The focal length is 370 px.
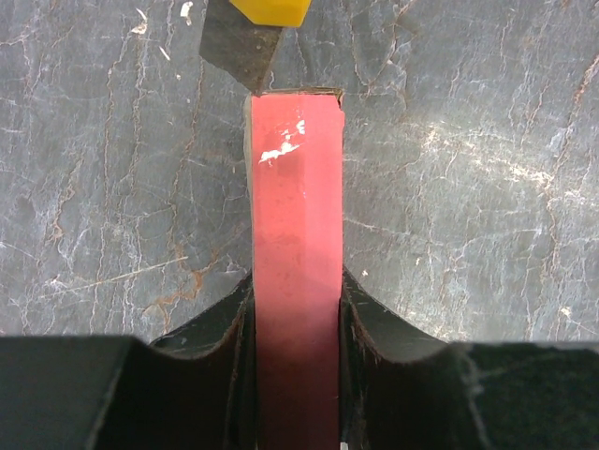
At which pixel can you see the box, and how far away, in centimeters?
(295,216), 9.9 centimeters

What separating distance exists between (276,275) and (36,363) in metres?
0.070

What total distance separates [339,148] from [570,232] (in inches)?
5.33

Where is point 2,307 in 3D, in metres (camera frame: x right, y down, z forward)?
(-0.174, 0.047, 0.208)

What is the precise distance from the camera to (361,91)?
0.172 meters

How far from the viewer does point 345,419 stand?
9.2 cm

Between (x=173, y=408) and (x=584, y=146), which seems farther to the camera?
(x=584, y=146)

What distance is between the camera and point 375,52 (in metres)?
0.170

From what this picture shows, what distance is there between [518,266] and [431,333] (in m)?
0.052

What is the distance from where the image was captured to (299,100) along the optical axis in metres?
0.095

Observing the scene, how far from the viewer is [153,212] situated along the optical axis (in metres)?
0.191

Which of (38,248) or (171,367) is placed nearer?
(171,367)

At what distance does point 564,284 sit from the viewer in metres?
0.171

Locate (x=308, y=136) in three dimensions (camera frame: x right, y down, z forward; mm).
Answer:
(1, -23, 96)

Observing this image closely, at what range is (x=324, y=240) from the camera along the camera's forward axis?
10.1 cm

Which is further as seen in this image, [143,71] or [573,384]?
[143,71]

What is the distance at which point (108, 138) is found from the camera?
189 millimetres

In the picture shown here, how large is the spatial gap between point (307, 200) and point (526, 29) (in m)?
0.141
